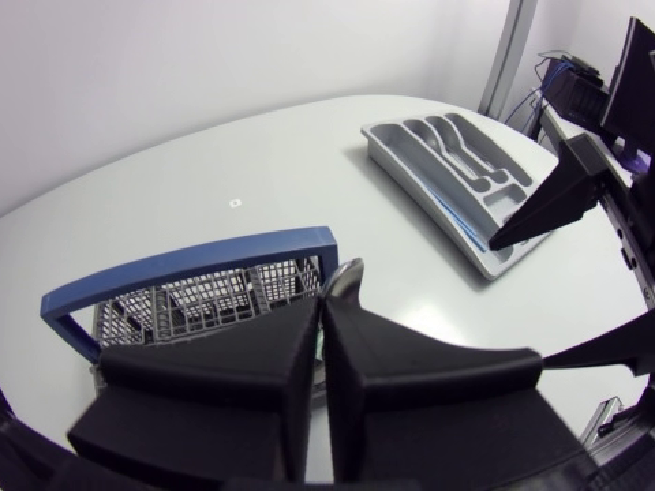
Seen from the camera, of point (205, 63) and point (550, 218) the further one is point (205, 63).
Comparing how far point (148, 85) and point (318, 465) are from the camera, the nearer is point (318, 465).
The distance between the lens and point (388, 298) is 40.0 centimeters.
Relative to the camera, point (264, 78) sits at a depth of 62.3 centimeters.
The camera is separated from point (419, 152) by 54.7 centimeters.
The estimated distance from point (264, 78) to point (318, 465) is 72.3 centimeters.
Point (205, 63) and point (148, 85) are 12.8 centimeters apart.
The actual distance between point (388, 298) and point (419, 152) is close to 30.1 centimeters.
